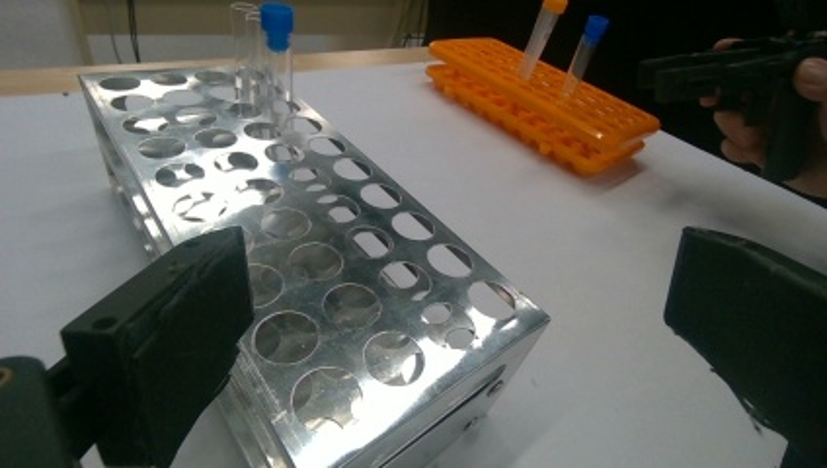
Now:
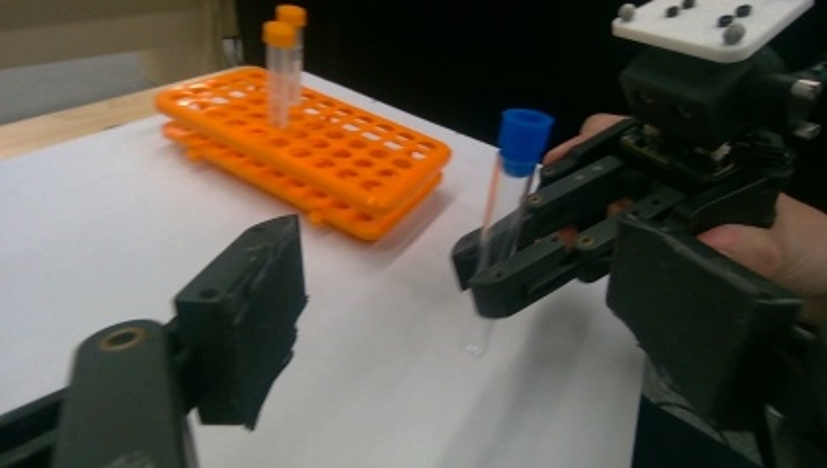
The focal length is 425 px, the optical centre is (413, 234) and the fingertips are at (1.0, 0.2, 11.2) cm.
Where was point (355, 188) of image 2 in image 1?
[588, 126]
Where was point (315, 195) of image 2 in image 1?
[549, 131]
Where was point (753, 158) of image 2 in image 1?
out of view
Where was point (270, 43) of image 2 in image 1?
[547, 8]
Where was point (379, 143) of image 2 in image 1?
[599, 105]
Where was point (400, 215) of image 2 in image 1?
[612, 161]
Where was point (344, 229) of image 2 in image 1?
[567, 161]
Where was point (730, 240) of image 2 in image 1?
out of view
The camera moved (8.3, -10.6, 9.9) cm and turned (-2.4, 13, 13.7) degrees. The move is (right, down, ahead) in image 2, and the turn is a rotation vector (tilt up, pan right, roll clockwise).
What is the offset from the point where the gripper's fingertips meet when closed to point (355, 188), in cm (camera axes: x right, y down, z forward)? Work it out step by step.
Match in image 1: (588, 126)
Lens distortion: small
Corrected for the turn = (588, 126) rotated by (2.4, -13, -13.7) degrees = (455, 88)
Shift in x = 455 - 355 = 100 px
Pixels from centre = 455 - 413 = 42 px
Depth = (focal length * move right - pixels from centre * move ahead) / shift = (425 * 8.3 - 42 * 9.9) / 100 = (3527.5 - 415.8) / 100 = 3111.7 / 100 = 31.1 cm
Right of the camera = (x - centre x) * depth / focal length = (355 - 413) * 31.1 / 425 = -4.2 cm
Down from the camera = (y - centre y) * depth / focal length = (188 - 234) * 31.1 / 425 = -3.4 cm
From the fingertips = (right, down, depth) - fingertips = (-4.2, -3.4, 31.1) - (1.0, 0.2, 11.2) = (-5.2, -3.6, 19.9) cm
Between the fingers? no
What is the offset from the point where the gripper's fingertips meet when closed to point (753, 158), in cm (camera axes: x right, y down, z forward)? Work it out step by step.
Match in image 1: out of view, so can't triangulate
Depth: about 16.3 cm
Right of the camera: about 13.2 cm
Down from the camera: about -2.9 cm
From the fingertips = (right, down, depth) - fingertips = (13.2, -2.9, 16.3) - (1.0, 0.2, 11.2) = (12.2, -3.1, 5.1) cm
Between the fingers? no
